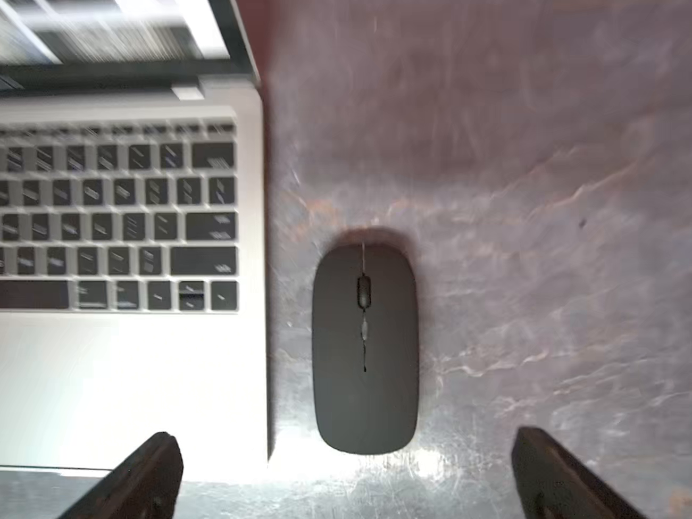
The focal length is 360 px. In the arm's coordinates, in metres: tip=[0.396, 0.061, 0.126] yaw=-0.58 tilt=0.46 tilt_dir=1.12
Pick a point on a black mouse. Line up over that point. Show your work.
Black mouse: pixel (365, 284)
Spot straight below the gripper: (357, 344)
Gap right in the image ≈ 0.004 m
Gap up in the image ≈ 0.031 m
Image right, in the arm's axes = (cos(yaw), sin(yaw)) = (cos(-0.58), sin(-0.58)) = (0.836, -0.548)
Image up, in the arm's axes = (-sin(yaw), cos(yaw)) = (0.548, 0.836)
Move = gap right · image right + gap up · image up = 0.004 · (0.836, -0.548) + 0.031 · (0.548, 0.836) = (0.020, 0.024) m
New position = tip + move = (0.396, 0.061) + (0.020, 0.024) = (0.416, 0.085) m
Length of the move = √(0.020² + 0.024²) = 0.031 m
Lined up before the move (within 0.02 m)? 0.031 ≥ 0.02, so no
